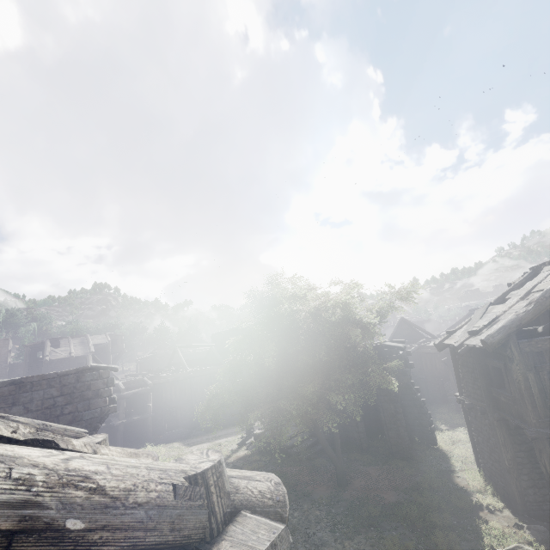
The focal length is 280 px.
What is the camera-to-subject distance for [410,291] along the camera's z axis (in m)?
14.2

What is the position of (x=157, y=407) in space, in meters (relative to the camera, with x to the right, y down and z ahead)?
(-11.88, 13.45, 27.86)

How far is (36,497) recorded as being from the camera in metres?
1.56

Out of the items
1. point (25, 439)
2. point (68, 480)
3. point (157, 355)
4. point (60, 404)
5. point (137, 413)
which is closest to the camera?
point (68, 480)

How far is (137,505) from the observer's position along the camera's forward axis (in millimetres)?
1919

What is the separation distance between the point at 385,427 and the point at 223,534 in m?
18.5

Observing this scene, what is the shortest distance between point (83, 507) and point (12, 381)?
14.3 m

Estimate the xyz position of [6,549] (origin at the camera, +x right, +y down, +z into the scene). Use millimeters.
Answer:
(-1400, 1431, 1434)

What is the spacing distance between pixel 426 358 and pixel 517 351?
2150 centimetres

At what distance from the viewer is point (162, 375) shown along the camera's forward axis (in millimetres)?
29344

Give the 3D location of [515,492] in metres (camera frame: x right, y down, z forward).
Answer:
(9.53, 8.65, 10.91)

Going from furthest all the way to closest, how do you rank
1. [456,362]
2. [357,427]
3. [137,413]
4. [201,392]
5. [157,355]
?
[157,355]
[201,392]
[137,413]
[357,427]
[456,362]

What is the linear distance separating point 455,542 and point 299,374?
7945 mm

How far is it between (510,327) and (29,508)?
13237 mm

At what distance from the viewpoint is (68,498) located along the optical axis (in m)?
1.66

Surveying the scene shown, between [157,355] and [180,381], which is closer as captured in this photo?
[180,381]

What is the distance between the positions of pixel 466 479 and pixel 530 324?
8.46 meters

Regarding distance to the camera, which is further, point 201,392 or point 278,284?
point 201,392

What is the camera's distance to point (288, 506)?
2982mm

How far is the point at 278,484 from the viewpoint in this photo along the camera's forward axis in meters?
3.10

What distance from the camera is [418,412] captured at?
19.1 metres

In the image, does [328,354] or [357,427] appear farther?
[357,427]

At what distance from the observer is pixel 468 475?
1313cm
